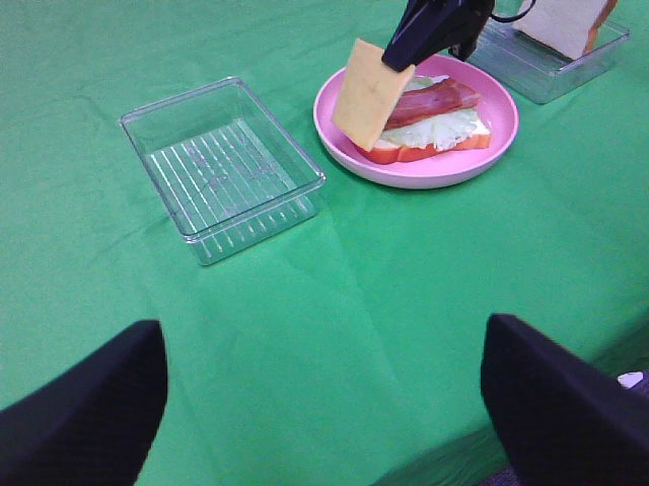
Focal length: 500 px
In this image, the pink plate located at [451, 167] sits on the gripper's right.
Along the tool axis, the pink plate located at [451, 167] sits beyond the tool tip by 38.6 centimeters.
